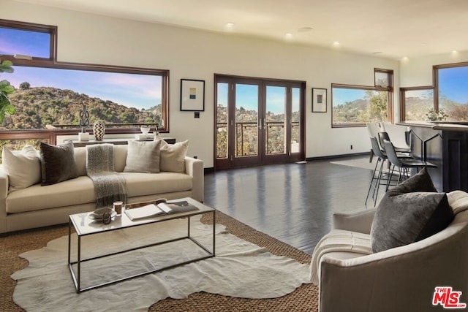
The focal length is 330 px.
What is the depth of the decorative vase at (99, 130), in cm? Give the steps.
Endpoints: (99, 120), (99, 141)
Real size ≈ 33.6 cm
Size in the image = 141 − 120 = 21 px
Depth = focal length × real size ÷ size in the image = 330 × 33.6 ÷ 21 = 528.0 cm
